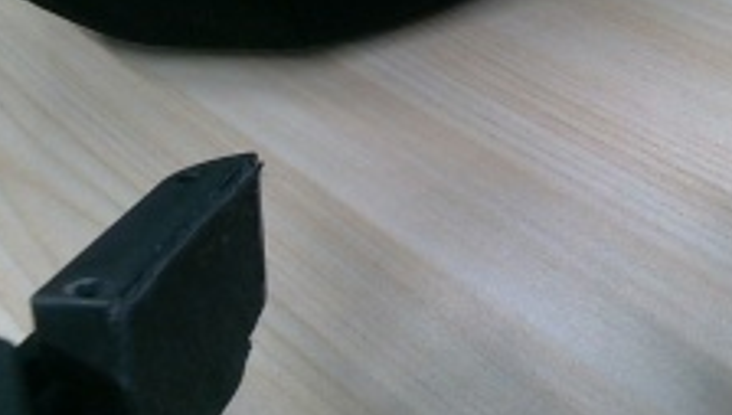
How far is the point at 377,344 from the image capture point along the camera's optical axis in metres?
0.128

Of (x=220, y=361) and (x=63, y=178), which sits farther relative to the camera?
(x=63, y=178)

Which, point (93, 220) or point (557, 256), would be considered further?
point (93, 220)

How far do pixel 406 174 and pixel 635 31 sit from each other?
2.53 inches

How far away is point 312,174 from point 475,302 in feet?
0.148

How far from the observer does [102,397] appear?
66 mm

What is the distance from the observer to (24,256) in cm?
15.3

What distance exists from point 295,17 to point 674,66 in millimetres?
85

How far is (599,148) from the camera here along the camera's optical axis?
140 mm

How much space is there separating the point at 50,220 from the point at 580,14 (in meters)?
0.125

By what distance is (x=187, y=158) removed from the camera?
15.9cm

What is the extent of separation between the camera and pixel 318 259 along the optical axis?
0.457ft

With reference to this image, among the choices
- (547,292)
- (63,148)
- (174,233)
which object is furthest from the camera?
(63,148)

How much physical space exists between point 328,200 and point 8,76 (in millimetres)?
94

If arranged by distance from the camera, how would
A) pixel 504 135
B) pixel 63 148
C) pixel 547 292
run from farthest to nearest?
pixel 63 148 → pixel 504 135 → pixel 547 292

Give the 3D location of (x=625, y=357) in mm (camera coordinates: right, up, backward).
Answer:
(44, -25, -117)

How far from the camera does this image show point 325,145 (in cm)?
15.4

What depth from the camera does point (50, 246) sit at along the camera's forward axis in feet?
0.502

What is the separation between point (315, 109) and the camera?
0.160 m

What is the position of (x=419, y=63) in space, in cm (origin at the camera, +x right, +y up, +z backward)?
(1.3, 3.3, -16.2)

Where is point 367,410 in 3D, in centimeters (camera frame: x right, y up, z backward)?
(0.1, -3.3, -12.2)

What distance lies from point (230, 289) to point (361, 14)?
0.311 ft
